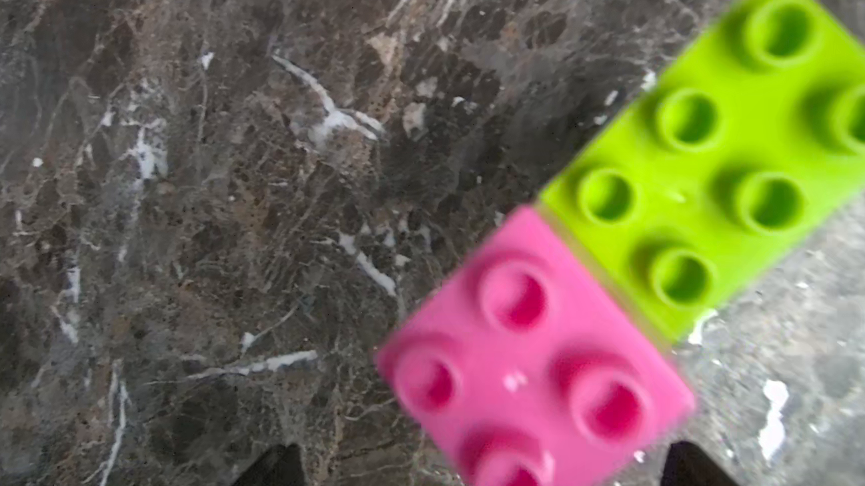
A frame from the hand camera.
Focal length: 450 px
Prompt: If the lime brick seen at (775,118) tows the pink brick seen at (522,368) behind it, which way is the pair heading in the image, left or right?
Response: Right.

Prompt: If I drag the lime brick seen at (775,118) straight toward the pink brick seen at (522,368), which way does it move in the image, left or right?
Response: Left.

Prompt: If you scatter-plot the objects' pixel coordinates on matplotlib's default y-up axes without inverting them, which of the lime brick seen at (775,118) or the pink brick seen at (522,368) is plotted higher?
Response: The pink brick.

